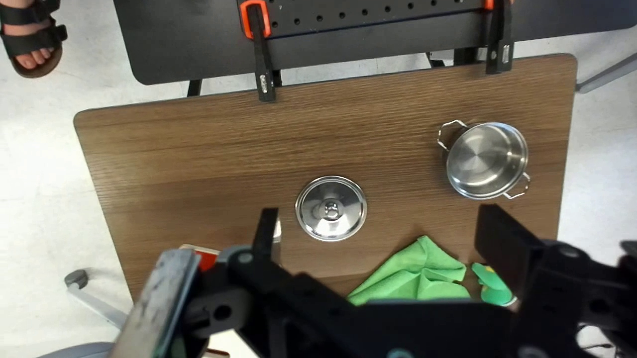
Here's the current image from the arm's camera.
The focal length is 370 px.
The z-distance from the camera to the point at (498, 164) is 18 inches.
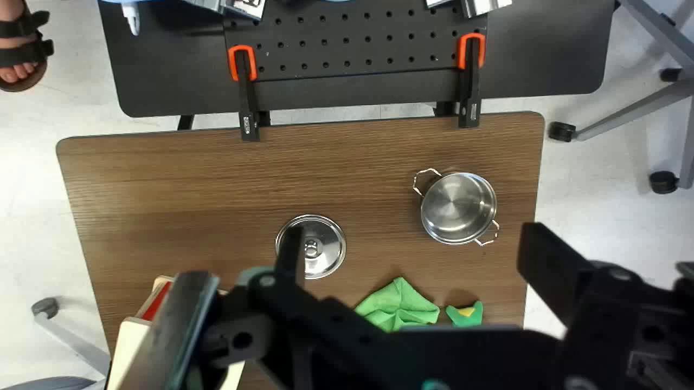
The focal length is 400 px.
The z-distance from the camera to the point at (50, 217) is 48 inches.
